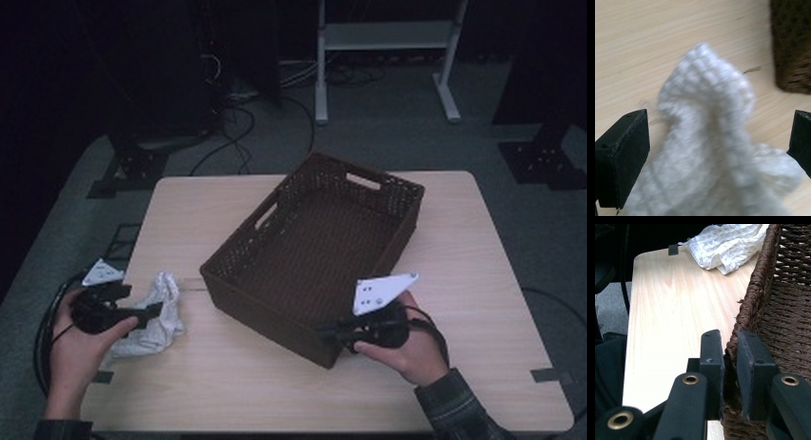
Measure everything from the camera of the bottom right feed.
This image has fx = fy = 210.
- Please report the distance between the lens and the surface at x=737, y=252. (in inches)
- about 14.0in
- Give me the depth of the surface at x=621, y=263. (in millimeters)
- about 393mm
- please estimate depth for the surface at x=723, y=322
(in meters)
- about 0.284m
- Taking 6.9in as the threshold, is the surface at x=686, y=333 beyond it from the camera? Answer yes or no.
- yes
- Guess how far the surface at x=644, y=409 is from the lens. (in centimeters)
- about 21.5cm
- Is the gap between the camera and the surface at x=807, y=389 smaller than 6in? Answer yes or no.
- yes
